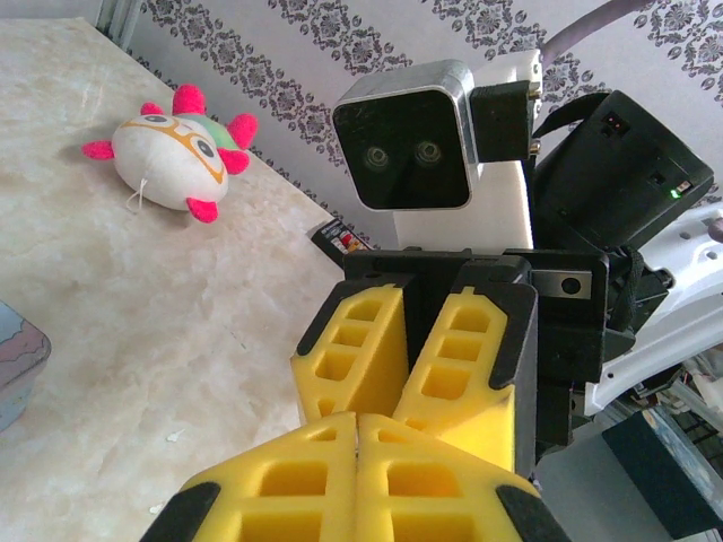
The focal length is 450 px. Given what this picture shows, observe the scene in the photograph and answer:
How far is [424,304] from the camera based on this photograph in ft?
0.541

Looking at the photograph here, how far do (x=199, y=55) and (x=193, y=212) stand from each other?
39.7 cm

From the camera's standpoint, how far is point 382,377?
13.1 cm

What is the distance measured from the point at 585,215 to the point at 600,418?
73.0cm

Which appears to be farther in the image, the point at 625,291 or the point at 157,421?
the point at 157,421

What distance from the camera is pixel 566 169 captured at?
7.89 inches

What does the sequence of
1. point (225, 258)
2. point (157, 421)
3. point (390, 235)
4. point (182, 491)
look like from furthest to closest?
point (390, 235)
point (225, 258)
point (157, 421)
point (182, 491)

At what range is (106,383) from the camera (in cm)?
33.5

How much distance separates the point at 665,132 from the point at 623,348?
13.1 centimetres

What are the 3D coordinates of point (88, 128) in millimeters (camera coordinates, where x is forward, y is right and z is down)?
(510, -308, -170)

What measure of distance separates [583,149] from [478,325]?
117mm

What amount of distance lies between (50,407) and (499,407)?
32.2 centimetres

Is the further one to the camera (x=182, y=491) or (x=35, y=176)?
(x=35, y=176)

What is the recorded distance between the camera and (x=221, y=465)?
67 millimetres

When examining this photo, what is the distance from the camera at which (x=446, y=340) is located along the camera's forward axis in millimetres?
121

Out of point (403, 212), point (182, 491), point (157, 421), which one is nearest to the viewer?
point (182, 491)

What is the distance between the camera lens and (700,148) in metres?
0.594

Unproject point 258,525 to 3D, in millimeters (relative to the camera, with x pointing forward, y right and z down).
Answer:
(56, -12, 32)

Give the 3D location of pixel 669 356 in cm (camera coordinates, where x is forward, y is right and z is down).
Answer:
(38.9, 27.9, 7.2)

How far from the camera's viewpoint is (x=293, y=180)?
0.777 metres

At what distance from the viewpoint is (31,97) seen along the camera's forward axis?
19.19 inches

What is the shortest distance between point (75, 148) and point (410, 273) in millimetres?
470
